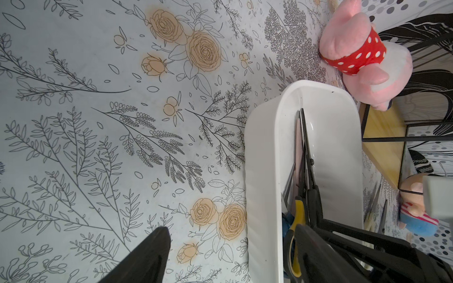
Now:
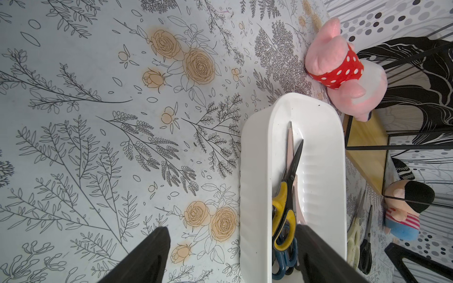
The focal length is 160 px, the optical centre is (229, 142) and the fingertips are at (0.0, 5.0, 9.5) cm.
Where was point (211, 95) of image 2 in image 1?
[217, 83]
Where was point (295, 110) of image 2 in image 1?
[306, 100]
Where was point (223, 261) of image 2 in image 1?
[232, 260]
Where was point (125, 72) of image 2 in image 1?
[122, 58]
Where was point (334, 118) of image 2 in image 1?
[350, 107]
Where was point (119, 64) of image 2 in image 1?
[114, 49]
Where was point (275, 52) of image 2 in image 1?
[287, 35]
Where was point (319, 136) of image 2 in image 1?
[333, 127]
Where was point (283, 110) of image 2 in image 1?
[291, 100]
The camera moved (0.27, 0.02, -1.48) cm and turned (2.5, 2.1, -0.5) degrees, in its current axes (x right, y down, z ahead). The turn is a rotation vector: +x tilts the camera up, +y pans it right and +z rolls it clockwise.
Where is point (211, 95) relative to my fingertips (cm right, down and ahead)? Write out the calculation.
Match in image 1: (217, 83)
Lens distortion: small
Corrected for the turn = (217, 83) rotated by (-2.5, -2.1, 0.5) degrees = (212, 91)
Shift in y = 91 − 95 = -4 px, too small to triangulate
Estimated depth ≈ 19.0 cm
Right of the camera ≈ -2.1 cm
Down from the camera ≈ -5.3 cm
Offset = (right, down, depth) − fingertips = (-2.1, -5.3, 19.0) − (0.0, 5.0, 9.5) = (-2.1, -10.3, 9.5) cm
Would closing now pinch that exact spot? no
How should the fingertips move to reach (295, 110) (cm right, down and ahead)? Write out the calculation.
Match in image 1: (306, 100)
Lens distortion: small
Corrected for the turn = (306, 100) rotated by (-2.5, -2.1, 0.5) degrees = (298, 109)
Shift in x = 298 − 295 = 3 px, too small to triangulate
Estimated depth ≈ 22.9 cm
Right of the camera ≈ 9.5 cm
Down from the camera ≈ -4.2 cm
Offset = (right, down, depth) − fingertips = (9.5, -4.2, 22.9) − (0.0, 5.0, 9.5) = (9.5, -9.2, 13.4) cm
Would closing now pinch that exact spot? no
